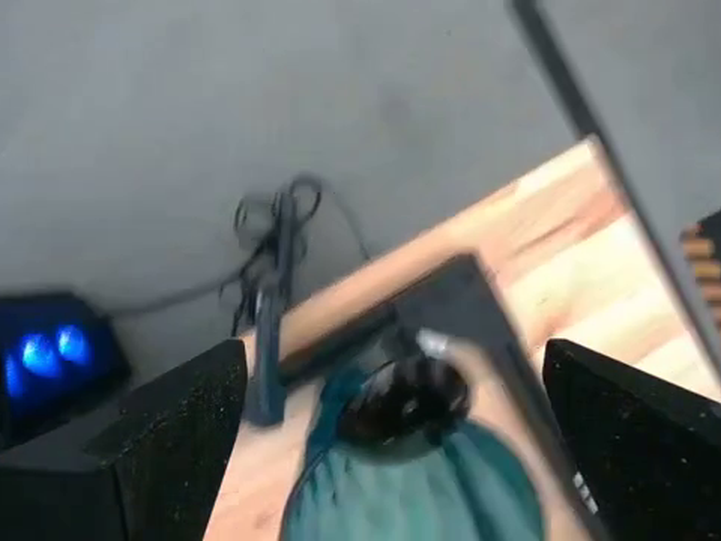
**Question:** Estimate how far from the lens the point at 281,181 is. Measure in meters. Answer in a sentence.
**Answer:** In this image, the depth of the point at 281,181 is roughly 1.124 m.

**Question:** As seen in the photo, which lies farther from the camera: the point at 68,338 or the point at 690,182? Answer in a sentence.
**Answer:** As for the point at 68,338 and the point at 690,182, the farther away is the point at 690,182.

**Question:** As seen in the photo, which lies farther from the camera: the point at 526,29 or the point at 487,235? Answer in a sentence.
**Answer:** Between the point at 526,29 and the point at 487,235, the more distant from the lens is the point at 526,29.

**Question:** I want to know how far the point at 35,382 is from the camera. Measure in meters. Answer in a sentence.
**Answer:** The camera sees the point at 35,382 at a depth of 0.741 m.

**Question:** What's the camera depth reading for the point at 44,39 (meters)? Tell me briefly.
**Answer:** The depth of the point at 44,39 is 1.106 m.

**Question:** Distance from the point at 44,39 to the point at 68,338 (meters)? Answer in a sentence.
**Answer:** The distance of the point at 68,338 from the point at 44,39 is about 0.714 m.

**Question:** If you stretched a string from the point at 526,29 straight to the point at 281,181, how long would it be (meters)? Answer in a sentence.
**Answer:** The distance from the point at 526,29 to the point at 281,181 is 0.695 m.

